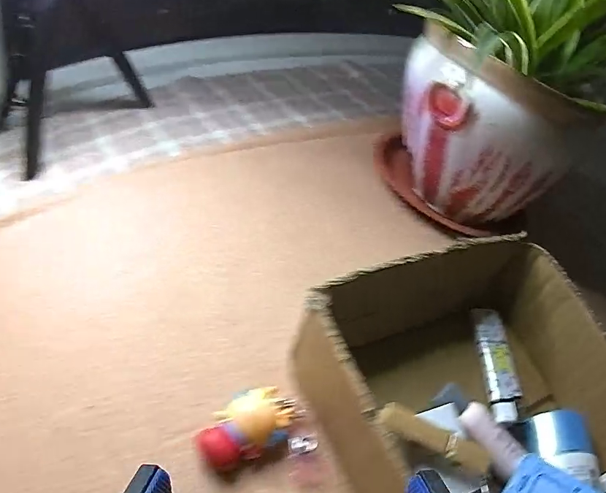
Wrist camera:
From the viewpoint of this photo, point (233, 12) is 50cm away.
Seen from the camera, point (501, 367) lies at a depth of 25cm.
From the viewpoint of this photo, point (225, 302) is 26cm away.
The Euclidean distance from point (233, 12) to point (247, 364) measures 45cm.
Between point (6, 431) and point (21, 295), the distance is 9cm.
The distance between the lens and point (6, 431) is 18cm.
